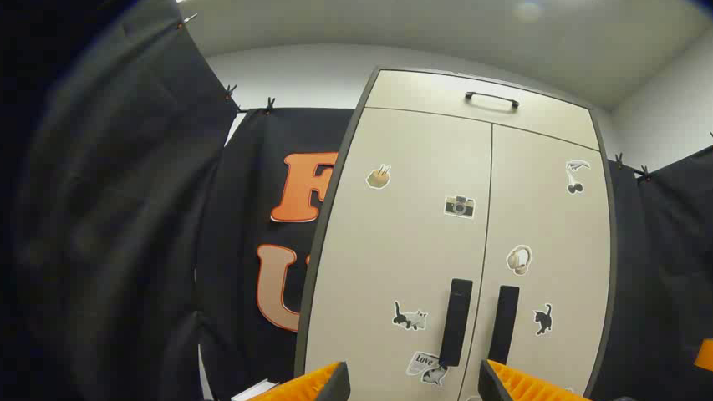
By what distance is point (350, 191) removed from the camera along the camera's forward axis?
1.443 ft

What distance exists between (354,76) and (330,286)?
5.955 feet

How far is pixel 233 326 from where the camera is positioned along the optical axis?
0.795 m

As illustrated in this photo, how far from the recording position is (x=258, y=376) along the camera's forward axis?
76.4 centimetres

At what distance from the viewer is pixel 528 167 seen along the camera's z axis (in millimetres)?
402

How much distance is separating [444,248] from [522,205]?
0.158 m

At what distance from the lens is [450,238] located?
380 millimetres

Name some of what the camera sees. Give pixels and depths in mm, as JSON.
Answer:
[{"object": "shoe cabinet", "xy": [460, 88], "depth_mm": 514}, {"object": "sticker", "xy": [425, 363], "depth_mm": 314}]

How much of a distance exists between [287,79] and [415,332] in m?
2.103

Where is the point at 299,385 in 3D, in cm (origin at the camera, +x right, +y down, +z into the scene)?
(-3.5, 9.9, 10.0)

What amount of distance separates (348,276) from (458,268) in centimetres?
16.5

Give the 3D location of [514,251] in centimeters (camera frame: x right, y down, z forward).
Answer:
(23.9, 8.4, 34.9)

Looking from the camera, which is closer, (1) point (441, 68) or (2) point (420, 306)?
(2) point (420, 306)

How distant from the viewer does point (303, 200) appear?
3.020 ft

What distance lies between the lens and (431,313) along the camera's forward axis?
34.1 cm

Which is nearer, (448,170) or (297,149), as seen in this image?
(448,170)

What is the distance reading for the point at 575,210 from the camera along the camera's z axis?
1.143 feet

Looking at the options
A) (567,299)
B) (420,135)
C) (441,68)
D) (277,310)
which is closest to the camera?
(567,299)
